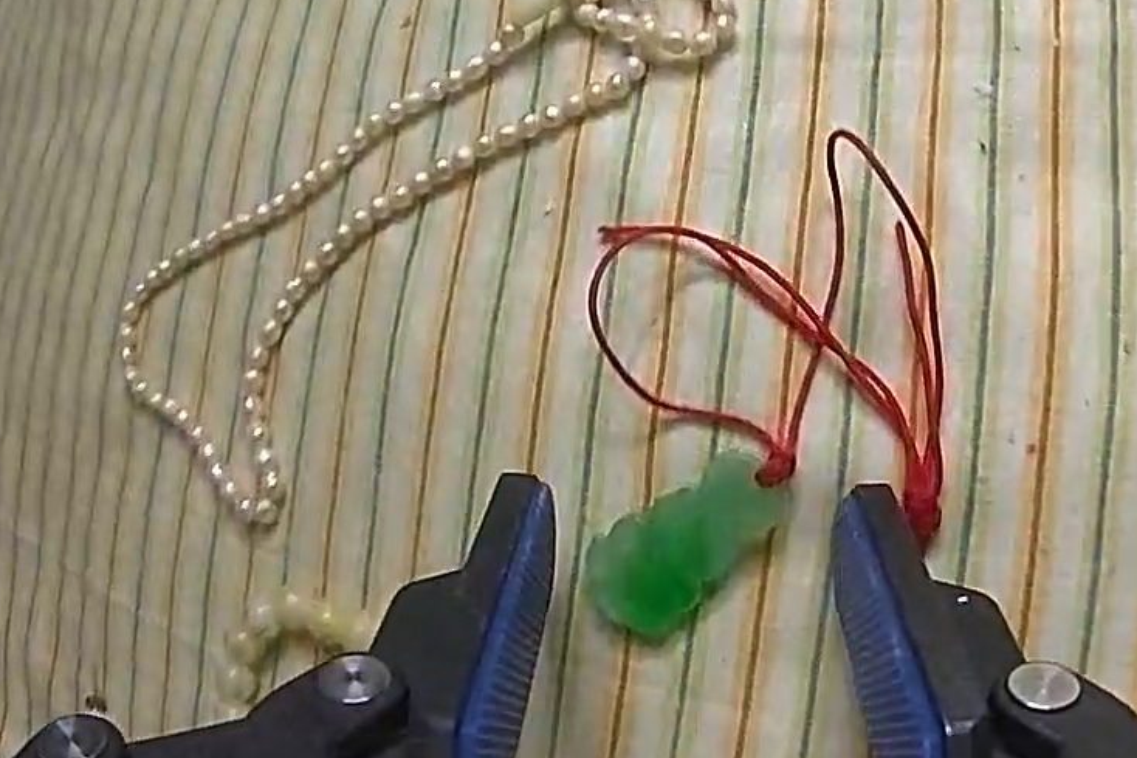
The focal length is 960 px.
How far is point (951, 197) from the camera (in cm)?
13.2
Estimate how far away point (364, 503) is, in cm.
14.7
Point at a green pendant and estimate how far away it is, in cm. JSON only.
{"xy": [665, 555], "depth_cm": 12.9}
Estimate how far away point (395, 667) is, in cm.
7.7
